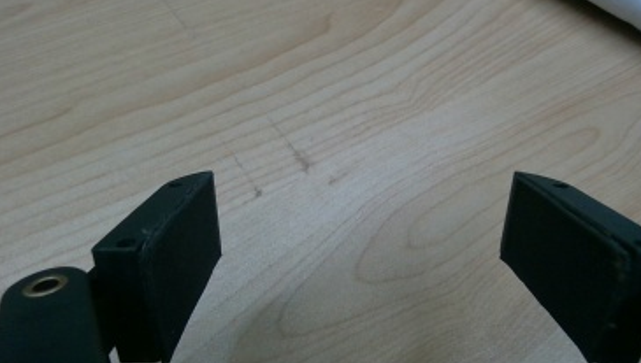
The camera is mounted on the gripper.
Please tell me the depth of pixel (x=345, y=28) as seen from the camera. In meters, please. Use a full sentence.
From where the picture was taken, pixel (x=345, y=28) is about 0.204 m away.
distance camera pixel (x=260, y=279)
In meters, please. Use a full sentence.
The estimated depth of pixel (x=260, y=279) from the camera is 0.123 m.
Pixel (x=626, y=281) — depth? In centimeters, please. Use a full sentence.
Pixel (x=626, y=281) is at a depth of 6.2 cm.
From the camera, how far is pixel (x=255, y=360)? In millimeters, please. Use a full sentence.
From the viewpoint of this photo, pixel (x=255, y=360) is 109 mm away.
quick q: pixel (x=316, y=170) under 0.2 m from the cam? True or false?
True.
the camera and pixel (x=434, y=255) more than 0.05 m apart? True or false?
True.
